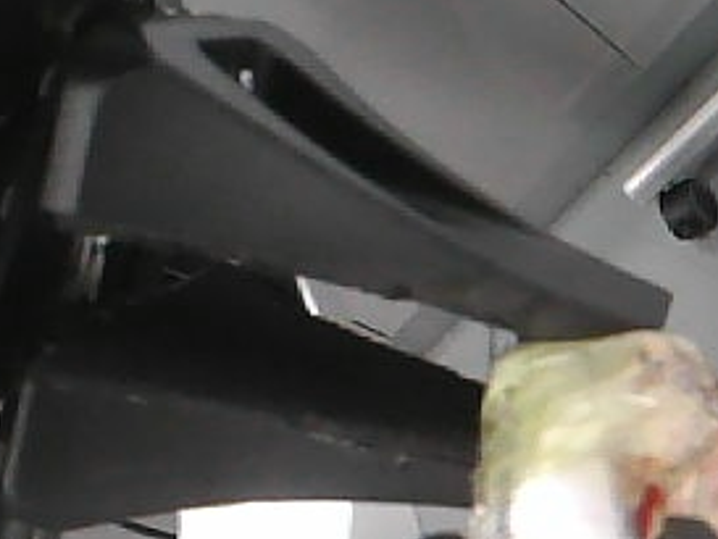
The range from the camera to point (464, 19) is 118.6 centimeters.
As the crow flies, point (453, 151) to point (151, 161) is 116.5 centimeters.
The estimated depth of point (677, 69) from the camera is 130.6 centimeters.
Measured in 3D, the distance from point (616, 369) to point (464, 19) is 108.2 centimeters.
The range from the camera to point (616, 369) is 13.3 centimeters.
